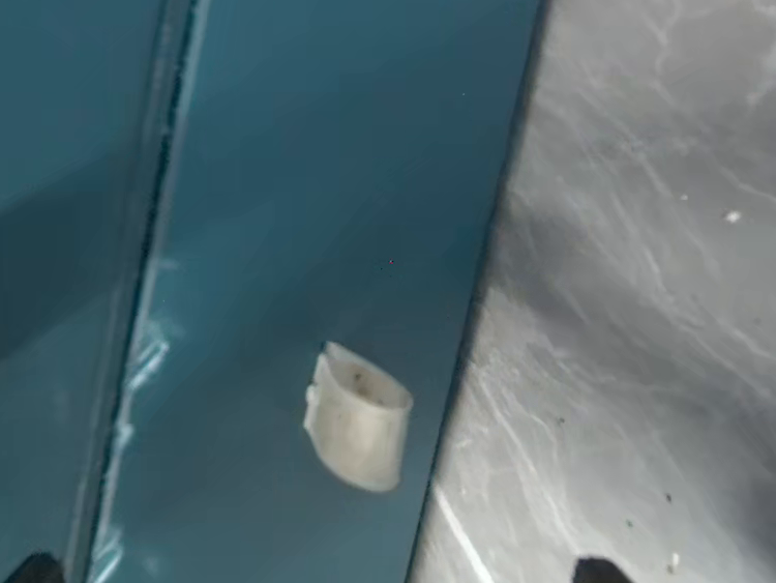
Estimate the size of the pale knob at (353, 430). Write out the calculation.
Real size ≈ 1.9 cm
Edges: (345, 482), (366, 360)
Size in the image = √((366 - 345)² + (482 - 360)²) = 124 px
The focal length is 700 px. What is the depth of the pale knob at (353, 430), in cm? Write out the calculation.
Distance from the camera = focal length × real size / size in the image = 700 × 1.9 / 124 = 10.7 cm
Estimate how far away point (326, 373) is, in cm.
11.9
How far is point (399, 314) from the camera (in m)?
0.132
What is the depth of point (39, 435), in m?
0.098
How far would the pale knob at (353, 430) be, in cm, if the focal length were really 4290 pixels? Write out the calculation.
Distance from the camera = focal length × real size / size in the image = 4290 × 1.9 / 124 = 65.7 cm
